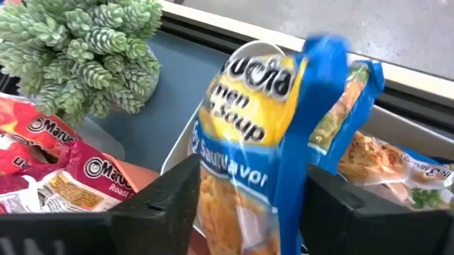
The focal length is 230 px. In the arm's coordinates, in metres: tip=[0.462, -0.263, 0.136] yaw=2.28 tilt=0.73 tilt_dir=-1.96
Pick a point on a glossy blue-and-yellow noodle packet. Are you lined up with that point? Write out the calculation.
Glossy blue-and-yellow noodle packet: pixel (262, 148)
Where the gripper would land, going straight down: (247, 165)
Error right in the image ≈ 0.013 m
Error up in the image ≈ 0.003 m
Image right, in the arm's axes = (cos(yaw), sin(yaw)) = (cos(2.28), sin(2.28)) = (-0.651, 0.759)
Image up, in the arm's axes = (-sin(yaw), cos(yaw)) = (-0.759, -0.651)
Move = error right · image right + error up · image up = 0.013 · (-0.651, 0.759) + 0.003 · (-0.759, -0.651) = (-0.011, 0.008) m
Target = tip + move = (0.462, -0.263) + (-0.011, 0.008) = (0.451, -0.255) m
Length of the move = √((-0.011)² + 0.008²) = 0.014 m
Lined up (within 0.02 m)? 0.014 < 0.02, so yes
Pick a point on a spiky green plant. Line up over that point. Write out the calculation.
Spiky green plant: pixel (84, 49)
Where the gripper would land, going straight down: (247, 165)
Error right in the image ≈ -0.127 m
Error up in the image ≈ 0.093 m
Image right, in the arm's axes = (cos(yaw), sin(yaw)) = (cos(2.28), sin(2.28)) = (-0.651, 0.759)
Image up, in the arm's axes = (-sin(yaw), cos(yaw)) = (-0.759, -0.651)
Move = error right · image right + error up · image up = -0.127 · (-0.651, 0.759) + 0.093 · (-0.759, -0.651) = (0.012, -0.157) m
Target = tip + move = (0.462, -0.263) + (0.012, -0.157) = (0.474, -0.420) m
Length of the move = √(0.012² + (-0.157)²) = 0.157 m
Lined up already (within 0.02 m)? 0.157 ≥ 0.02, so no
